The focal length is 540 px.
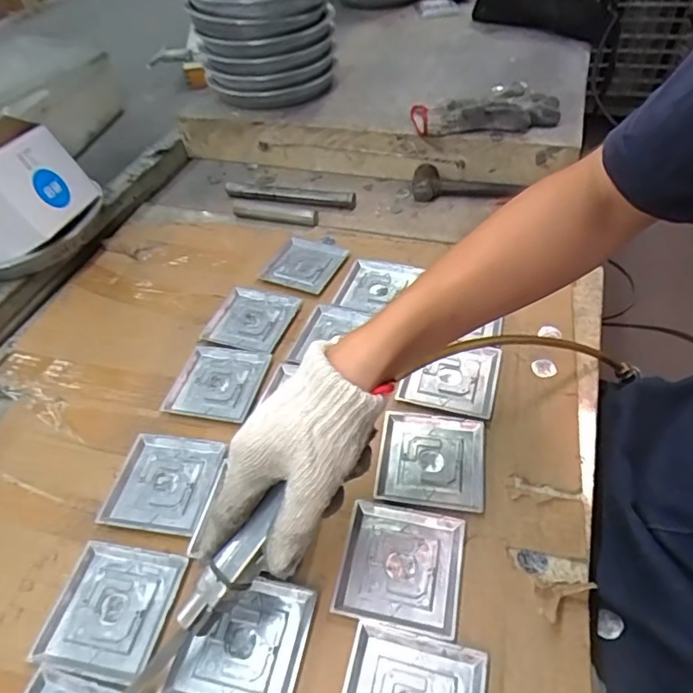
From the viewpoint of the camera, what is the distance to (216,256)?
71.2 cm

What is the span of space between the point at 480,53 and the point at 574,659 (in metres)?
0.875

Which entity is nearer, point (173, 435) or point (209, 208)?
point (173, 435)

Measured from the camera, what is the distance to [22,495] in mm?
486

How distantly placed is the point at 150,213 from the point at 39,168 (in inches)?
6.79

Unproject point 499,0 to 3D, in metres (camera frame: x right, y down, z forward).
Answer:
(0.284, -0.640, 0.990)

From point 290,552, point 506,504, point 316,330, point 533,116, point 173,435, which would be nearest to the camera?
point 290,552

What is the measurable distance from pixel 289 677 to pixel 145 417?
0.280 meters

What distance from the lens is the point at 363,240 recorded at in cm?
69.5

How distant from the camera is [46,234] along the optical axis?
0.631 m

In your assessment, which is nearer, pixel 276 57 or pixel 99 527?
pixel 99 527

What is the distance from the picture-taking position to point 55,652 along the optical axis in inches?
15.34

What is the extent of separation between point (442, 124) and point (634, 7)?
1554 millimetres

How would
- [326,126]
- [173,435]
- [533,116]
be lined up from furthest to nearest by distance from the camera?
[326,126] > [533,116] > [173,435]

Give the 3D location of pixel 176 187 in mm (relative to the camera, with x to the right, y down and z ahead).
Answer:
(-270, -254, 852)

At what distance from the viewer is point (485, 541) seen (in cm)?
42.2

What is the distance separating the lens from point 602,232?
1.257 ft

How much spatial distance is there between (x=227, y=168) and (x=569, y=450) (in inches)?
26.83

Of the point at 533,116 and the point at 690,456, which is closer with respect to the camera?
the point at 690,456

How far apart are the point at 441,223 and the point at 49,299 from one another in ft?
1.693

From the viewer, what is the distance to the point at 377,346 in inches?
13.20

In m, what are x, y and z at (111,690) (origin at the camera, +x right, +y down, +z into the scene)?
(-0.161, 0.236, 0.367)

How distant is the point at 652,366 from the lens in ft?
4.646
